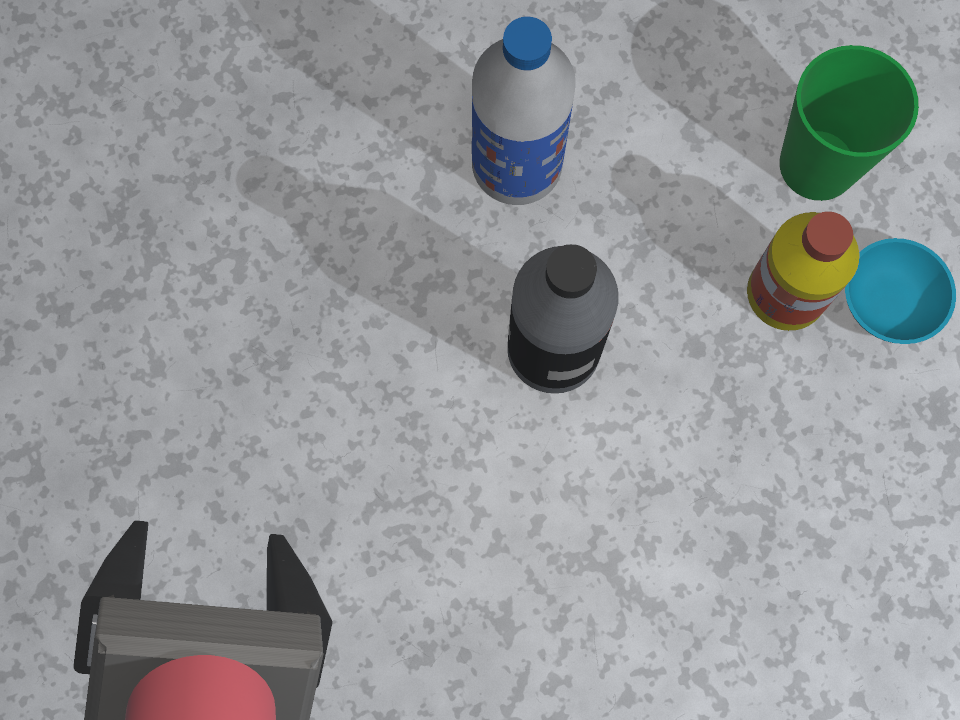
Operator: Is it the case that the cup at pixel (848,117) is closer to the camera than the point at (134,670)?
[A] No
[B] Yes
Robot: [A] No
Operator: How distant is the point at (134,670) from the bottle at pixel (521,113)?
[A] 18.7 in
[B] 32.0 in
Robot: [A] 18.7 in
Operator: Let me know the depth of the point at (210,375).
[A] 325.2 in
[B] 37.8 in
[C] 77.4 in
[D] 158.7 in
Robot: [B] 37.8 in
